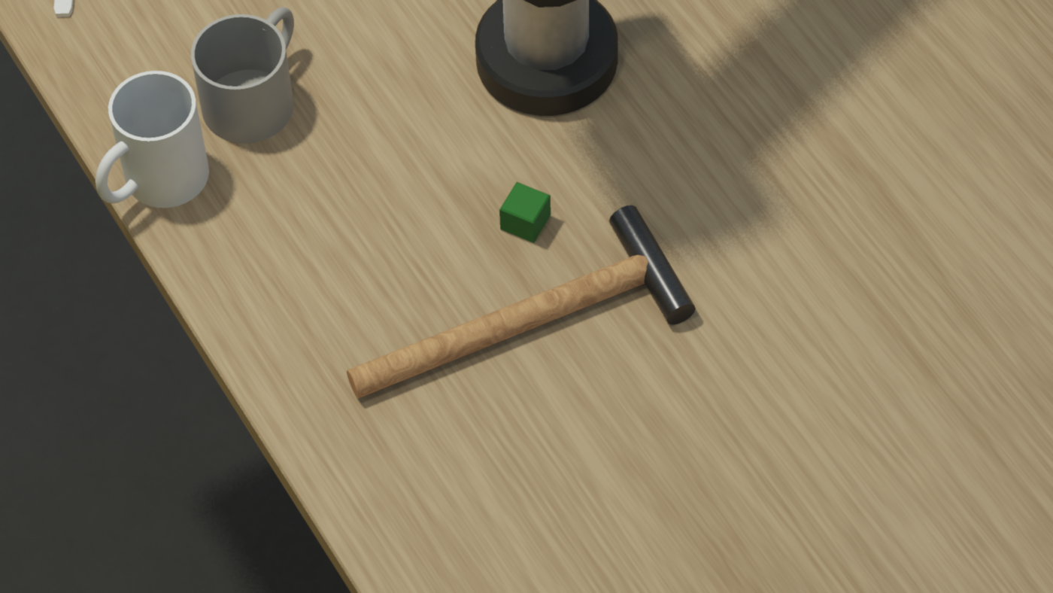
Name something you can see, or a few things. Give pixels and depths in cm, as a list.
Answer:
- hammer (541, 308): 224.4 cm

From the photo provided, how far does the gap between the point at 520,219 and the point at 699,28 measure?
0.911 feet

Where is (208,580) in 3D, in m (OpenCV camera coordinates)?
(-0.362, 0.323, 3.095)

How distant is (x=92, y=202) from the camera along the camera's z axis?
338.3 cm

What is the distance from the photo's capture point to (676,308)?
2.24 m

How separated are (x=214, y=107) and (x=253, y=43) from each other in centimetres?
7.7

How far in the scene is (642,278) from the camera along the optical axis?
2266mm

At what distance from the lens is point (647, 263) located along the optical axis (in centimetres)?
226.5

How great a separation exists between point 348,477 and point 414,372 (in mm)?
104

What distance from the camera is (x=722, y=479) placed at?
218.1 cm

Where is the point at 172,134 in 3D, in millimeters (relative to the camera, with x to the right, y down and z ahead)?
(-294, -135, 2256)

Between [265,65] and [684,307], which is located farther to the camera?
[265,65]

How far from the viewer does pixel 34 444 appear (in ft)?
10.48

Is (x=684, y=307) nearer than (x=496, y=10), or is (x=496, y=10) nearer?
(x=684, y=307)

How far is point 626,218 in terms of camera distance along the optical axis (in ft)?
7.51

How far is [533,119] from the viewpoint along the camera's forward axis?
2.38 metres

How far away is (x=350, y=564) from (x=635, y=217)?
0.39 meters
